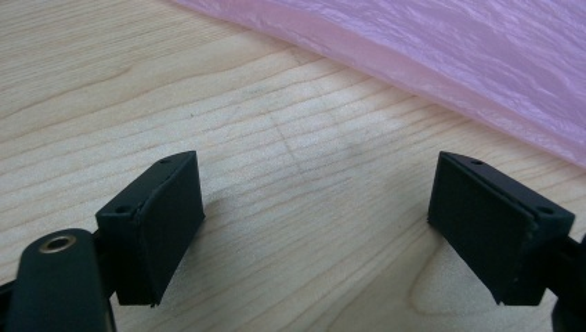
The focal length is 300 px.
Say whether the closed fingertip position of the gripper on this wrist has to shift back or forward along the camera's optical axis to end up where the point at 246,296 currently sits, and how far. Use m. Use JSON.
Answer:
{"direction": "back", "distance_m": 0.022}

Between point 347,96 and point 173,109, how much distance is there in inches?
2.82

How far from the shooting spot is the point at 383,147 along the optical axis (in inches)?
4.51

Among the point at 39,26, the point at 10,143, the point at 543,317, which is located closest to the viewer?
the point at 543,317

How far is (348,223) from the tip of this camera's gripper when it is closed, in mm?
19

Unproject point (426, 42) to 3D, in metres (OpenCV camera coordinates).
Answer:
(0.063, -0.058, 0.140)

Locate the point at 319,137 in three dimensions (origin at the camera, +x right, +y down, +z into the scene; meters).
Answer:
(0.010, -0.011, 0.116)

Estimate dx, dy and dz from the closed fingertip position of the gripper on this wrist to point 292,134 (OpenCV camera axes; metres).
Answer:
(-0.010, -0.020, 0.003)

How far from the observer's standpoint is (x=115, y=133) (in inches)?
4.57

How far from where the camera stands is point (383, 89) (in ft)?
0.417

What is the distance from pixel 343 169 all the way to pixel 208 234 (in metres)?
0.053

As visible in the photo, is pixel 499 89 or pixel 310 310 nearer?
pixel 310 310

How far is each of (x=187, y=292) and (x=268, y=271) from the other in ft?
0.084

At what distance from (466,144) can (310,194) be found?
0.064 meters

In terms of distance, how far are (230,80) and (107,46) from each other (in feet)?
0.205

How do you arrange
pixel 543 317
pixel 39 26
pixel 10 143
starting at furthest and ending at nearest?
pixel 39 26 > pixel 10 143 > pixel 543 317

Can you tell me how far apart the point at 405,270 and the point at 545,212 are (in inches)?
1.77

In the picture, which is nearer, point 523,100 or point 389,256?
point 389,256

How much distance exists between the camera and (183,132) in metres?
0.117

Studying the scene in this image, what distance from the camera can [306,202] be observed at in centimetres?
10.5

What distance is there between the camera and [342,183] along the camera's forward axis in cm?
10.8

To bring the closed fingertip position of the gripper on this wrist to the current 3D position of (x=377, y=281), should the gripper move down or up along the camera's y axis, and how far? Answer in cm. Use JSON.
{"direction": "down", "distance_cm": 2.9}

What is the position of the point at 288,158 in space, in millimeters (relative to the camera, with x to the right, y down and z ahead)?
(-2, -3, 112)

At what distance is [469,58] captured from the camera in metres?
0.136

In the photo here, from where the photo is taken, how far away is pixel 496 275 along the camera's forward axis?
0.223 ft

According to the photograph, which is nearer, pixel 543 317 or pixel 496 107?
pixel 543 317

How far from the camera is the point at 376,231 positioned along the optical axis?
10.0cm
